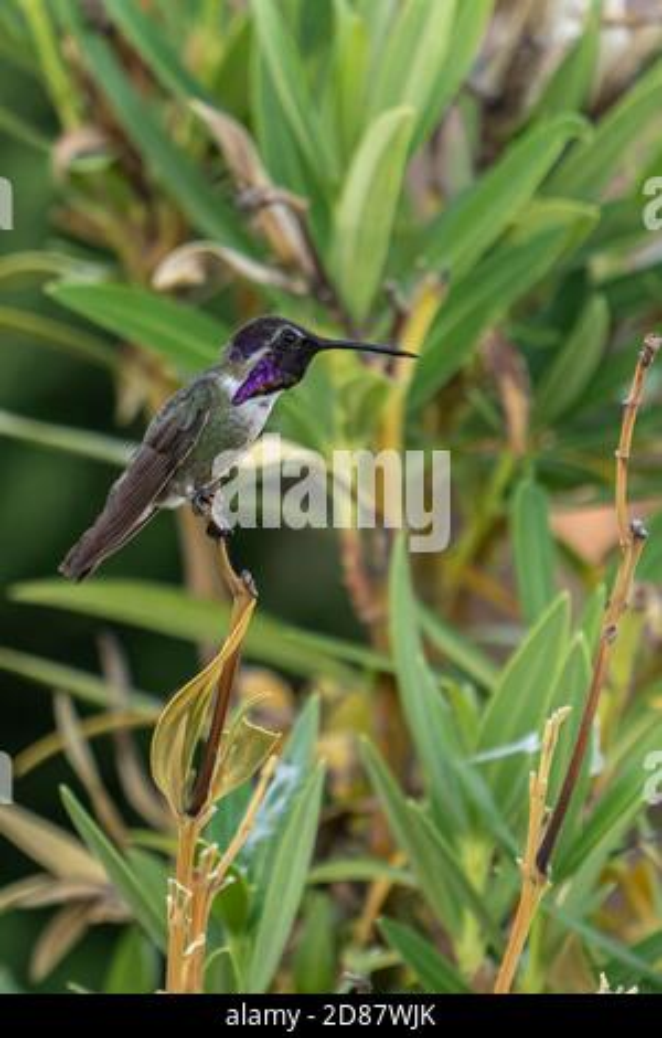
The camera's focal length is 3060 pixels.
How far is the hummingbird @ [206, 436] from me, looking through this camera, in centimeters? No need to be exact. 56 cm.
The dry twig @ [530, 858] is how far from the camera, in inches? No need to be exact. 24 in.
